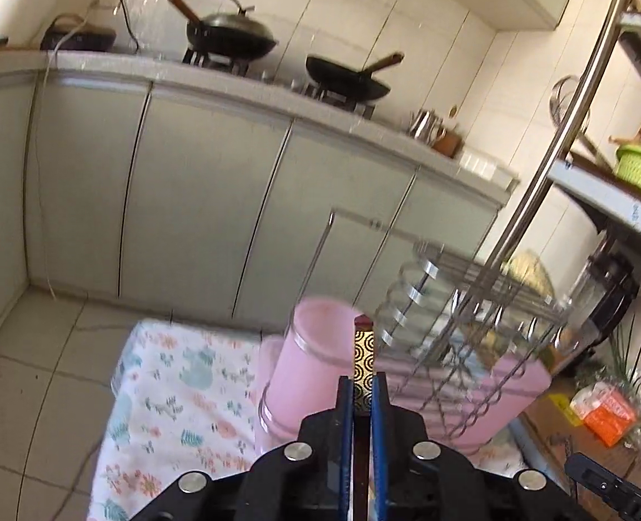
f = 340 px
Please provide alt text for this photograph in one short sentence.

A gripper holds a narrow, gold-patterned object in a tiled kitchen with pans on the counter.

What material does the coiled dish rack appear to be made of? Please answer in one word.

Metal

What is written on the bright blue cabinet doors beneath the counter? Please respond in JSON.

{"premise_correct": false, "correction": "The cabinet doors beneath the counter are a pale grey-green rather than bright blue, and no writing is visible on them."}

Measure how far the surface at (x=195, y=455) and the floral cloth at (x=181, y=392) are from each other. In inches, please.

2.8

